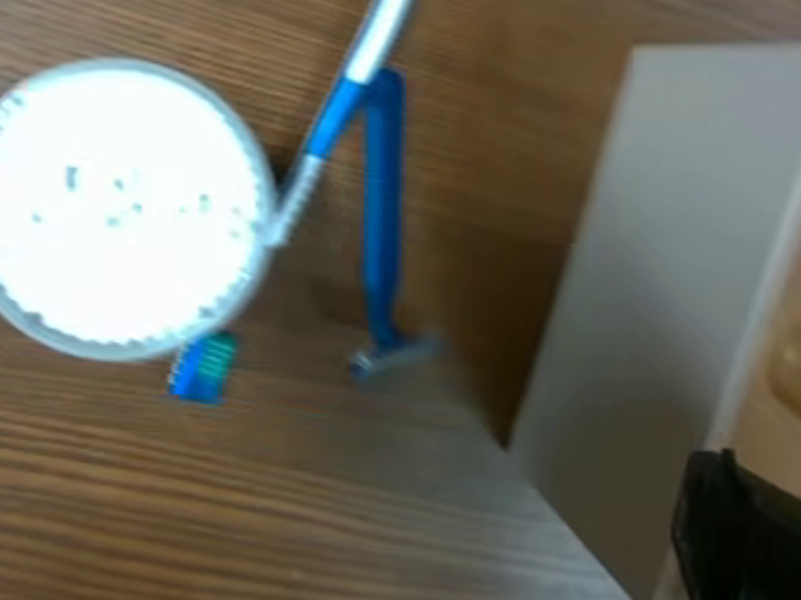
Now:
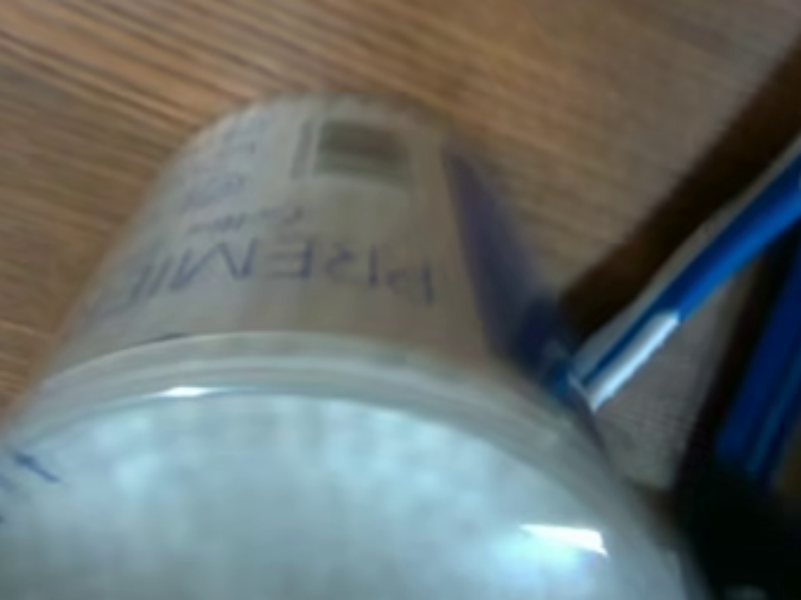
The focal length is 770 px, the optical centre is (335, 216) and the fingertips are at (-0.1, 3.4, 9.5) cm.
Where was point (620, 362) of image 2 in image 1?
[294, 188]
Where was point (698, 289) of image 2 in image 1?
[320, 139]
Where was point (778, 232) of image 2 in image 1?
[349, 103]
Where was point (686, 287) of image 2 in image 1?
[314, 139]
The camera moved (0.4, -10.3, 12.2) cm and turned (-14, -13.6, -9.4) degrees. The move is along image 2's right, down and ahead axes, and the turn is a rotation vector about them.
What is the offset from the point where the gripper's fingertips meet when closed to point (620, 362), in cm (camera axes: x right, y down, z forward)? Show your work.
In image 1: (294, 188)
Lens distortion: small
Without the rotation = (294, 188) rotated by (14, 13.6, 9.4) degrees = (502, 1)
Parallax in y = 1 - 362 = -361 px
Pixels from centre = 1 - 216 = -215 px
Depth = (focal length × move down - pixels from centre × move ahead) / parallax = (770 × (-10.3) - (-215) × 12.2) / (-361) = (-7931 - (-2623)) / (-361) = -5308 / (-361) = 14.7 cm
Right of the camera = (x - centre x) × depth / focal length = (620 - 335) × 14.7 / 770 = 5.4 cm
Down from the camera = (y - centre y) × depth / focal length = (362 - 216) × 14.7 / 770 = 2.8 cm
From the fingertips = (right, down, depth) - fingertips = (5.4, 2.8, 14.7) - (-0.1, 3.4, 9.5) = (5.5, -0.6, 5.2) cm
Would closing now pinch that exact spot? no
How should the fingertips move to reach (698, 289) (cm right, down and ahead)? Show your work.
In image 1: (320, 139)
Lens distortion: small
Without the rotation = (320, 139) rotated by (14, 13.6, 9.4) degrees = (541, -50)
Parallax in y = -50 - 289 = -339 px
Pixels from centre = -50 - 216 = -266 px
Depth = (focal length × move down - pixels from centre × move ahead) / parallax = (770 × (-10.3) - (-266) × 12.2) / (-339) = (-7931 - (-3245.2)) / (-339) = -4685.8 / (-339) = 13.8 cm
Right of the camera = (x - centre x) × depth / focal length = (698 - 335) × 13.8 / 770 = 6.5 cm
Down from the camera = (y - centre y) × depth / focal length = (289 - 216) × 13.8 / 770 = 1.3 cm
From the fingertips = (right, down, depth) - fingertips = (6.5, 1.3, 13.8) - (-0.1, 3.4, 9.5) = (6.6, -2.1, 4.3) cm
Would closing now pinch that exact spot? no
